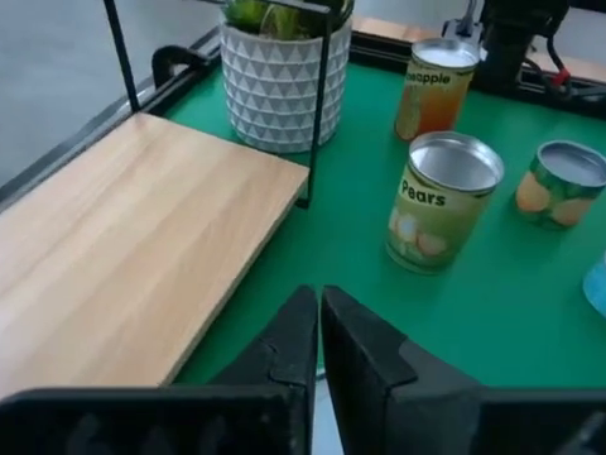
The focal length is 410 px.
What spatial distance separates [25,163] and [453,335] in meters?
1.937

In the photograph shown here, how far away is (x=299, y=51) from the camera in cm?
36.8

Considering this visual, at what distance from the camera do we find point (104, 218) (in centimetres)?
31.2

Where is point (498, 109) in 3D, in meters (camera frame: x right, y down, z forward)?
(0.255, -0.154, 0.549)

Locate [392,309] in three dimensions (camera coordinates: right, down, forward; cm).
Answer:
(7.0, 6.5, 33.0)

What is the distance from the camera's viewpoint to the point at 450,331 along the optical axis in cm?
31.9

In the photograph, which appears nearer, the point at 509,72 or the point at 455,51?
the point at 455,51

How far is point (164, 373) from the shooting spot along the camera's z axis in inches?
9.32

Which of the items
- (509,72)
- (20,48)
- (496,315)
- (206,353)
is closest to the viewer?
(206,353)

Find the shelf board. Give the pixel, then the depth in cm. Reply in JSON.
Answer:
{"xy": [101, 253], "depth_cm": 28.9}

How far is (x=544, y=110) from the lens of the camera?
55.2 centimetres

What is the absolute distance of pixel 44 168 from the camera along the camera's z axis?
66.31 inches

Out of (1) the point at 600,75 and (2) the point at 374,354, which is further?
(1) the point at 600,75

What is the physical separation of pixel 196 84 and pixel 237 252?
1.091 feet

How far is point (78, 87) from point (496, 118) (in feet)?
7.360

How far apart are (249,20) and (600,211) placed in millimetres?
394

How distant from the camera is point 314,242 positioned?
1.219 ft

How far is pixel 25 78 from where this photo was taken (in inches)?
84.92
